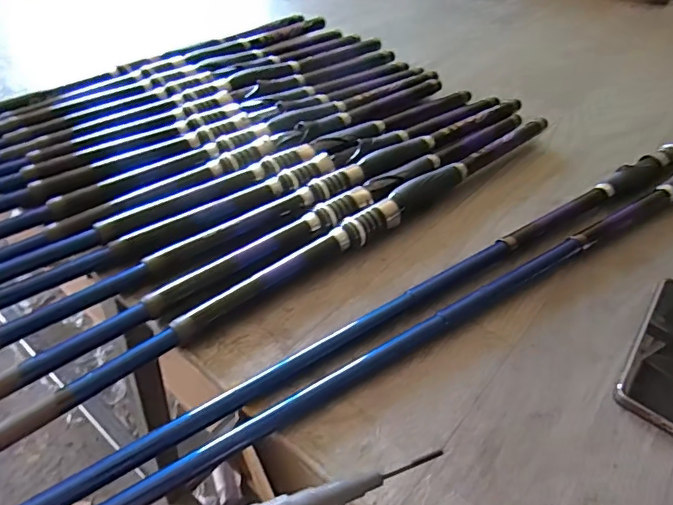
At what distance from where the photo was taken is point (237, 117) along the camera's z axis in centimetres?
57.6

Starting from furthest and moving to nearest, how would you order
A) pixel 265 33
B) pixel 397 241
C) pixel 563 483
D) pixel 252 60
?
pixel 265 33, pixel 252 60, pixel 397 241, pixel 563 483

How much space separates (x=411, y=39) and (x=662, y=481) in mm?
761

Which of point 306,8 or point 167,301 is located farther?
point 306,8

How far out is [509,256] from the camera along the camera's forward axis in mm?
465

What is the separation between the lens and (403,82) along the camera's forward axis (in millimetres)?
690

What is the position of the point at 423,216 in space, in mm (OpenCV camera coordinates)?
(87, -36, 516)

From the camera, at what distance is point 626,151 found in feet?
2.176

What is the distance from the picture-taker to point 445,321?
1.316 ft

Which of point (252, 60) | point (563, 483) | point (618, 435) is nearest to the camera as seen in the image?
point (563, 483)

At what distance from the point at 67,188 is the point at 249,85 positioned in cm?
26.2

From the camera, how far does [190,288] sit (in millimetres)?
400

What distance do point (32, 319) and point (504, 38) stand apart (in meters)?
0.895

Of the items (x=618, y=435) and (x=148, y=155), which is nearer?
(x=618, y=435)

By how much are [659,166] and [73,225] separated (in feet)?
2.073

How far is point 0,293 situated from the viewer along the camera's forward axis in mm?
377

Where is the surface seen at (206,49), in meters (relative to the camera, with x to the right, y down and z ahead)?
(-0.180, -0.282, 0.710)

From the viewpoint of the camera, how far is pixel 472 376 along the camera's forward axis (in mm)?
379

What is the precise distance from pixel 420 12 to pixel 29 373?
927mm

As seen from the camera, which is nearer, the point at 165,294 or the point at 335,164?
the point at 165,294

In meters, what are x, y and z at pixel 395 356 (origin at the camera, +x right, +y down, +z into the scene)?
(0.043, 0.077, 0.378)

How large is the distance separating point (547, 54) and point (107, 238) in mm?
801

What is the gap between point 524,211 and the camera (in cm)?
54.1
